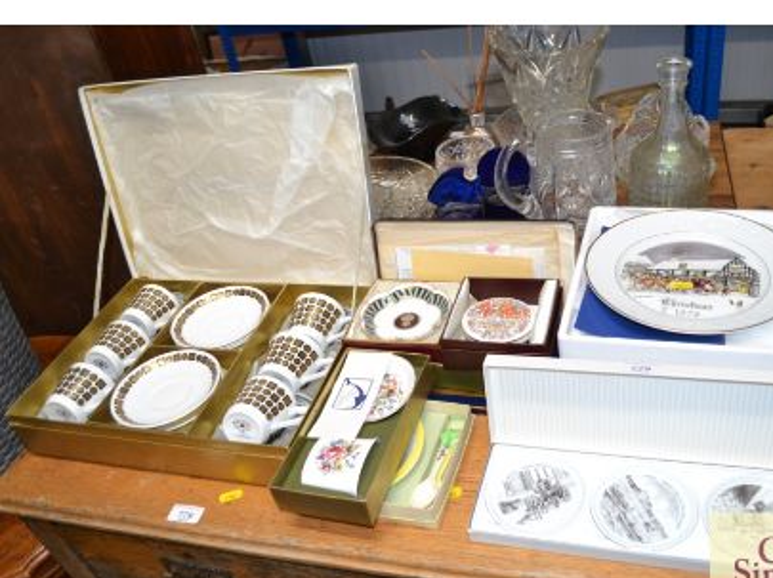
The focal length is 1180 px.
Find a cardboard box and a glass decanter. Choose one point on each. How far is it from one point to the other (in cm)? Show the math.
Cardboard box: at (220, 229), depth ≈ 155.5 cm
Glass decanter: at (670, 149), depth ≈ 145.8 cm
Gap across the image ≈ 58.3 cm
Depth gap = 155.5 - 145.8 = 9.7 cm
Distance = sqrt(gap across the image^2 + depth gap^2) = sqrt(58.3^2 + 9.7^2) = 59.1 cm
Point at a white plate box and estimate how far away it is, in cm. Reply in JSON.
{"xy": [649, 447], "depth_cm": 127.1}
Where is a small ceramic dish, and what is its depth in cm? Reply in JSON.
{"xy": [165, 390], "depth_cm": 141.5}
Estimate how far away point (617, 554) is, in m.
1.203
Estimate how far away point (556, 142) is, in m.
1.486
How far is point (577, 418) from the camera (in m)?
1.270
